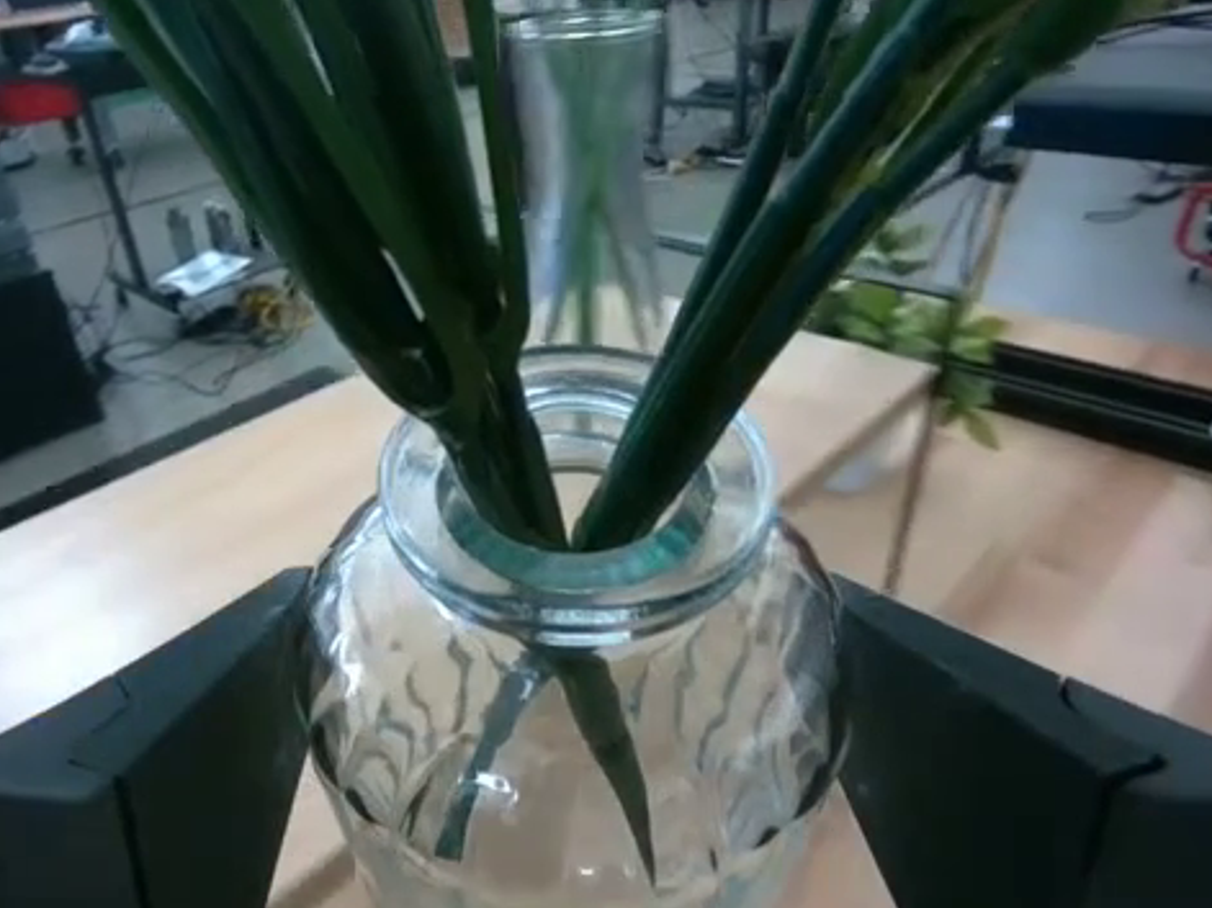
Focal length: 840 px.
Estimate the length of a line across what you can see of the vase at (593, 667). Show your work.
Actual size ~ 5.6 cm
Endpoints: (302, 667), (835, 667)
Apparent size = 835 - 302 = 533 px
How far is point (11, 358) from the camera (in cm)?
226.0
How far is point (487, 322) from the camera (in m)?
0.063
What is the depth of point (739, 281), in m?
0.066
